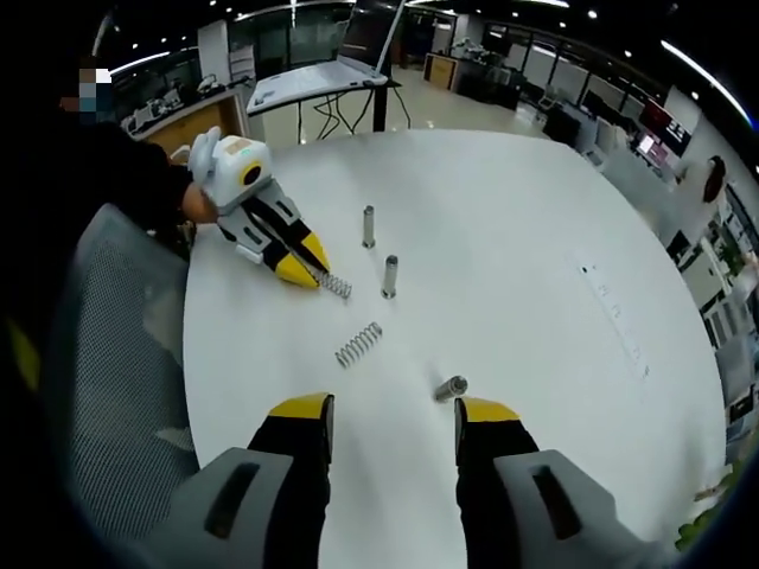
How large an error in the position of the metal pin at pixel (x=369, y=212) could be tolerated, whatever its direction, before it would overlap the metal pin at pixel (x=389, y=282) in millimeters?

65

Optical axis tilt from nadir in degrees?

33

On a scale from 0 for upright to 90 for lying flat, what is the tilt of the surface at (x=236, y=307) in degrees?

90

